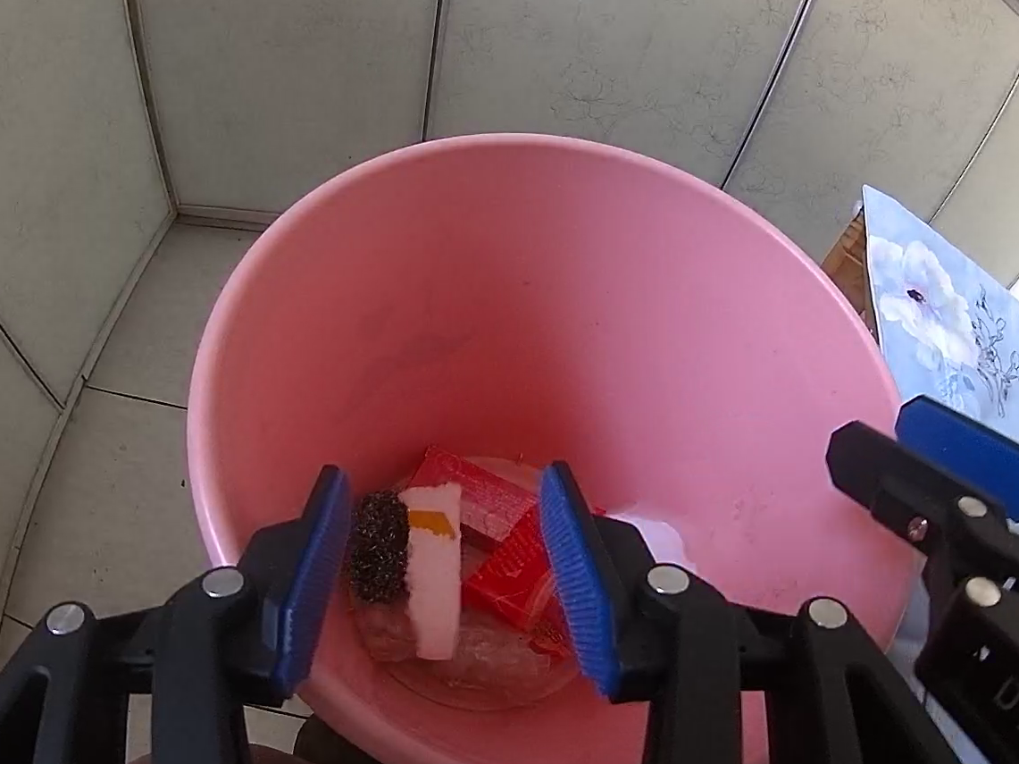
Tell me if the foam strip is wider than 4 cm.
No.
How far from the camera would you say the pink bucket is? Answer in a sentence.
The camera is separated from the pink bucket by 25.5 cm.
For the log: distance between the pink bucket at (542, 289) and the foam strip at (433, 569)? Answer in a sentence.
distance from the pink bucket to the foam strip is roughly 14.9 cm
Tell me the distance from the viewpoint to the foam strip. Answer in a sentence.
As far as I can tell, the foam strip is 26.3 cm from the camera.
